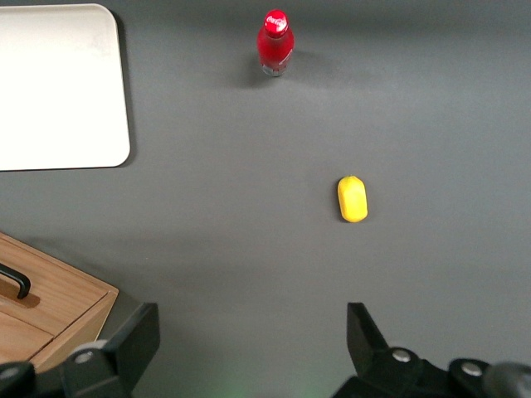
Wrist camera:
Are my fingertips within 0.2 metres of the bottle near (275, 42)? nope
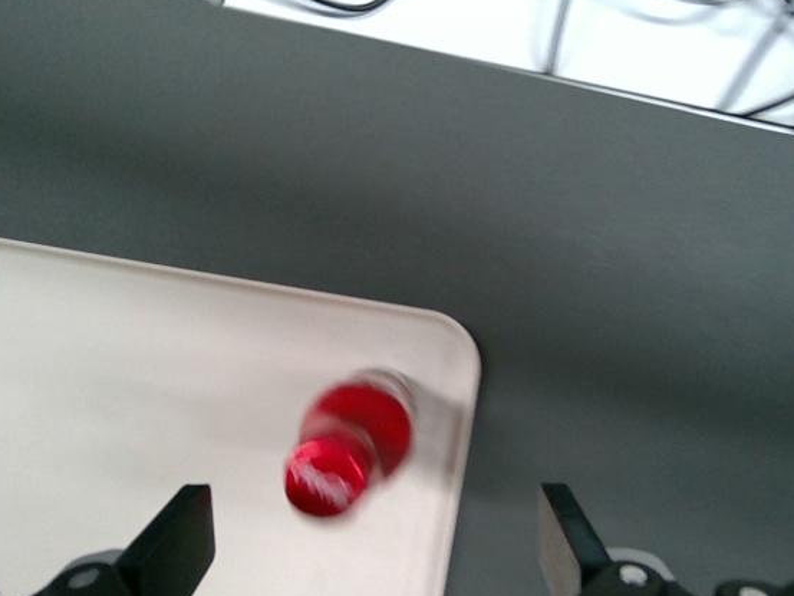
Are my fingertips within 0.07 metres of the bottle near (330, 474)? yep
